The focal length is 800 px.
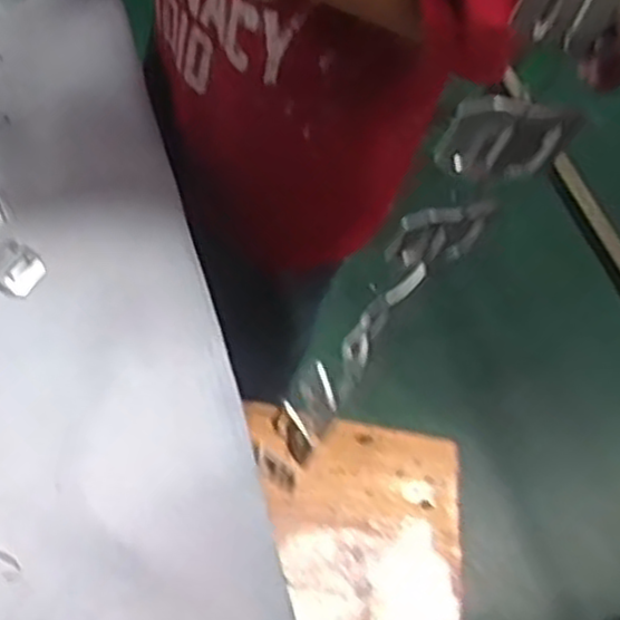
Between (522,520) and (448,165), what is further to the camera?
(522,520)

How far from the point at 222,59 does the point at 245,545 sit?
345 millimetres

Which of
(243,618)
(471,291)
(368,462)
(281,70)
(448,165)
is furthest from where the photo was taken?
(471,291)

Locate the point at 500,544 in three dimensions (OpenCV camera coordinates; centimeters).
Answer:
(31.0, 39.3, 148.6)

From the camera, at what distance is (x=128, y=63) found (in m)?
0.718

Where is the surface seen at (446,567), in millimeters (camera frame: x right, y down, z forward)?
(109, 214, 732)

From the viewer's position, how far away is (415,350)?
62.31 inches

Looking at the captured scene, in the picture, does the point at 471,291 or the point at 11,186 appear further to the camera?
the point at 471,291

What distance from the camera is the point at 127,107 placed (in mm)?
680

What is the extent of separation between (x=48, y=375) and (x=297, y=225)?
11.55 inches

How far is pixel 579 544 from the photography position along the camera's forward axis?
1.494 metres

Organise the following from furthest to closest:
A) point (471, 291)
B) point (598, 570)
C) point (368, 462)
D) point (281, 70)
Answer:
1. point (471, 291)
2. point (598, 570)
3. point (368, 462)
4. point (281, 70)

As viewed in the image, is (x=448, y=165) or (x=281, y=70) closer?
(x=448, y=165)

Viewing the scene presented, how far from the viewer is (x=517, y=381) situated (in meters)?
1.596

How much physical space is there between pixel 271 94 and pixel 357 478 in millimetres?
359

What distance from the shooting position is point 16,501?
505 mm

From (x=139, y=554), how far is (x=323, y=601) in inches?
9.15

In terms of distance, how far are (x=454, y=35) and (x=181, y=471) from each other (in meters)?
0.321

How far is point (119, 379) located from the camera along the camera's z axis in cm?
56.9

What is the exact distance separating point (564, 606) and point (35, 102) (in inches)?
47.36

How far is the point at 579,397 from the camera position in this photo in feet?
5.271

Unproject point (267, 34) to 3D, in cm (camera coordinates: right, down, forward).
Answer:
(-3.0, -19.2, 54.7)

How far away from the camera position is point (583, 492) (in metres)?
1.534
